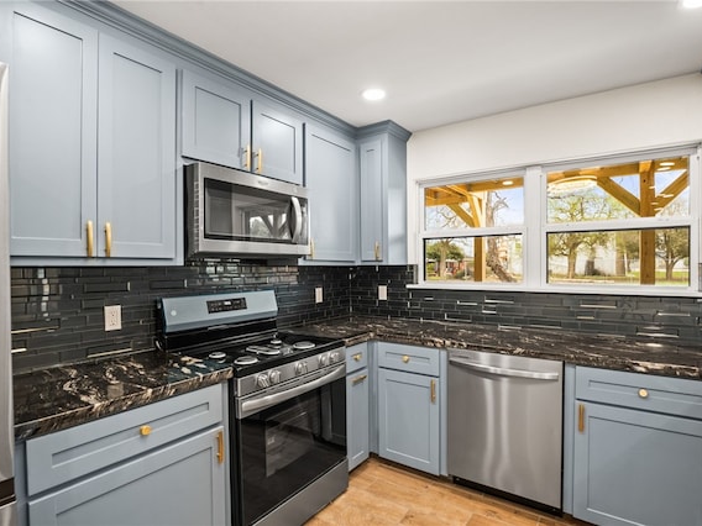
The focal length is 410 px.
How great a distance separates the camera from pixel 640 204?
8.11ft

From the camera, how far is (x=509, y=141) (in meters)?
2.78

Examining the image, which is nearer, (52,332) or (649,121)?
(52,332)

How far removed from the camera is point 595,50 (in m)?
1.97

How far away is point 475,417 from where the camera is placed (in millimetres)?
2331

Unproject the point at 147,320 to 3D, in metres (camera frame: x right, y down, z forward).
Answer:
(-1.03, 0.29, 2.09)

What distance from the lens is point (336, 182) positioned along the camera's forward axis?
290cm

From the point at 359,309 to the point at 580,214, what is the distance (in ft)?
5.92

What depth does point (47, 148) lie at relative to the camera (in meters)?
1.49

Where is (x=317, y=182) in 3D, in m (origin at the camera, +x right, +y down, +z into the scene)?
(-0.23, -0.54, 2.73)

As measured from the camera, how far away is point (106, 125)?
1.66 metres

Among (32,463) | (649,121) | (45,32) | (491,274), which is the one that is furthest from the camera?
(491,274)

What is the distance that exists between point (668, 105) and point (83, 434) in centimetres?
314

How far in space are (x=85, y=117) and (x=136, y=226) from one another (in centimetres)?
45

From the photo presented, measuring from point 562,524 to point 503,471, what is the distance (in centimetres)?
35

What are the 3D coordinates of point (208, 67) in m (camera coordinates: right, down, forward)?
(-0.71, -0.97, 2.04)

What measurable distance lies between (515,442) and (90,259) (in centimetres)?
222

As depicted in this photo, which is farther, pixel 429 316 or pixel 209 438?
pixel 429 316

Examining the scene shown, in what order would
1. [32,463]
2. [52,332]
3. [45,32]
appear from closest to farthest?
[32,463]
[45,32]
[52,332]

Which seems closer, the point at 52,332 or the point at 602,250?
the point at 52,332

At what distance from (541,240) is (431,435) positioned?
4.83ft

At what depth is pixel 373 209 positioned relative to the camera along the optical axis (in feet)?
10.0

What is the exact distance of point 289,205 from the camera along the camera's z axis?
2385 millimetres
